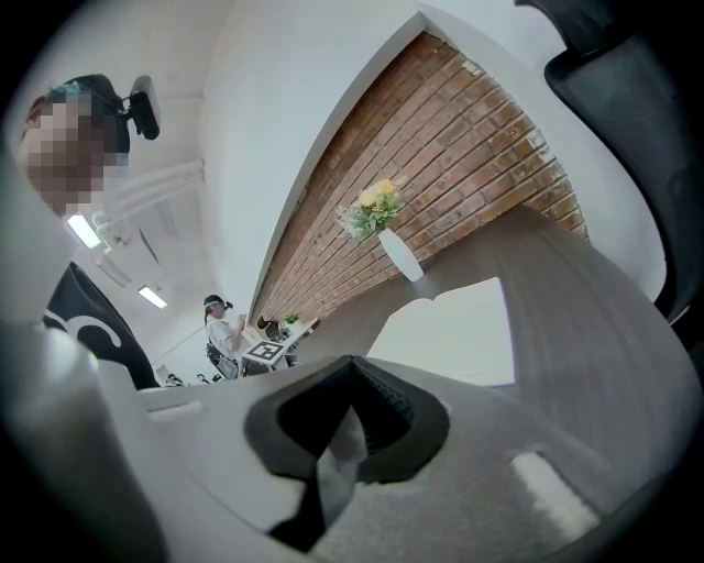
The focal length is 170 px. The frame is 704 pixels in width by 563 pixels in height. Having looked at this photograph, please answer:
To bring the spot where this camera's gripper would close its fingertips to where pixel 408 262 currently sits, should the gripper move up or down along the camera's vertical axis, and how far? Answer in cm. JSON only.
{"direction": "up", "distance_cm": 10.3}

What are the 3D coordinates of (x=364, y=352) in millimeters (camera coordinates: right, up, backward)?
(29, -193, -404)

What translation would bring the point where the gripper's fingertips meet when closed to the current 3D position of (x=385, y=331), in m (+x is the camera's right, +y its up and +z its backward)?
(0.092, -0.092, -0.320)

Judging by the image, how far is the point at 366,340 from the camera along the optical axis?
1.498ft

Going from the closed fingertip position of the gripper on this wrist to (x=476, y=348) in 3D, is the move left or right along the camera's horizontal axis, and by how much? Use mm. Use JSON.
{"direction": "right", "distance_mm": 178}

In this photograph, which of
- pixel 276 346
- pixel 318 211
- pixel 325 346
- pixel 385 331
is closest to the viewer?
pixel 276 346

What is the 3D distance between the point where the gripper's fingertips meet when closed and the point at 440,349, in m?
0.213

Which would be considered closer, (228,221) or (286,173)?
(286,173)

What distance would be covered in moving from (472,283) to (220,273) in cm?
352.9

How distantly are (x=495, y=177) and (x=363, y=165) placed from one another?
49.9 centimetres

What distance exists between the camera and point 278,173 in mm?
717

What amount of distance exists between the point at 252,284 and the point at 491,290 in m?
2.008

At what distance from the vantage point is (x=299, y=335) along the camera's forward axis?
1.347m

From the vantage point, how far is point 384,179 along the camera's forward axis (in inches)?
24.15

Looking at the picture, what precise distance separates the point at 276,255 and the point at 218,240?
1171 mm

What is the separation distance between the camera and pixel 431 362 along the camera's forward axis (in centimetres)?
23.4

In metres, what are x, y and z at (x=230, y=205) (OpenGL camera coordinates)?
(-1.036, 0.606, -1.161)

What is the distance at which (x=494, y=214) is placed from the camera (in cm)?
45.4

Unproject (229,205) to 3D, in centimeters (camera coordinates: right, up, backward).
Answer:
(-105.9, 61.4, -117.3)

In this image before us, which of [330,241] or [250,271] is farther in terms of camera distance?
[250,271]

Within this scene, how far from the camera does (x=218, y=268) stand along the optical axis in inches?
100.05

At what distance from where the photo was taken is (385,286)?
79.1cm

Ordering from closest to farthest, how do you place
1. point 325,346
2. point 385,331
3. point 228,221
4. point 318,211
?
point 385,331 → point 325,346 → point 318,211 → point 228,221

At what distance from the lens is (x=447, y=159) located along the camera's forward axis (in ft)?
1.500

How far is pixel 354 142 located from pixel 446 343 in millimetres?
768

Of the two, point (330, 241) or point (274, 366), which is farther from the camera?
point (330, 241)

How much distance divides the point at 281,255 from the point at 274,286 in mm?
558
